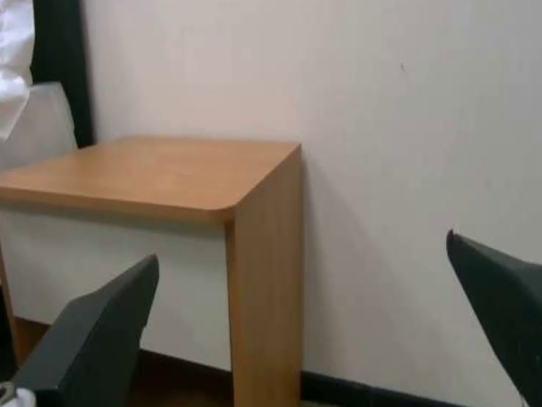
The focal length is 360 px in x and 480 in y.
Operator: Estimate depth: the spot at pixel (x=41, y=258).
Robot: The z-distance from the camera to the spot at pixel (x=41, y=258) is 49.2 centimetres.
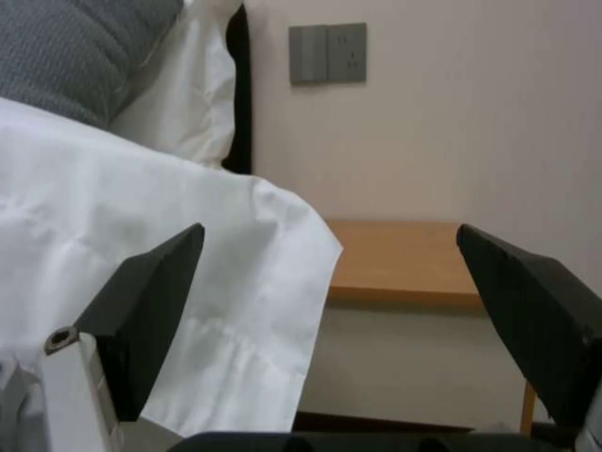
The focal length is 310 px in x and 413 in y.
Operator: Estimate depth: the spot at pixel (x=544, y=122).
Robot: The z-distance from the camera to the spot at pixel (x=544, y=122) is 65.4 centimetres.
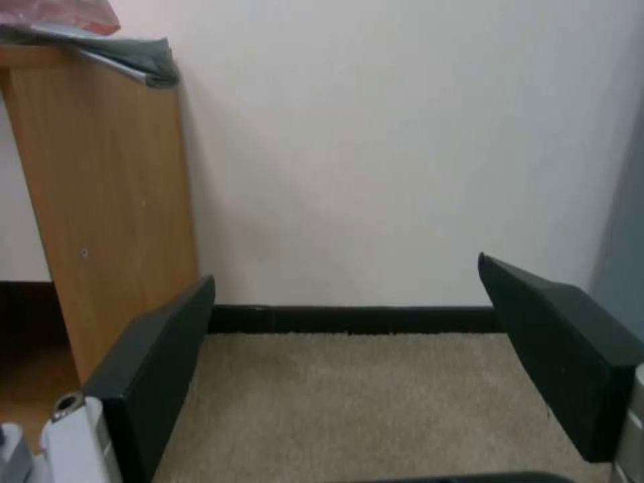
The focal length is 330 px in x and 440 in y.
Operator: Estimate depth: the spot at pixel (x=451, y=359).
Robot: The z-distance from the camera to the spot at pixel (x=451, y=359) is 68.5 centimetres.
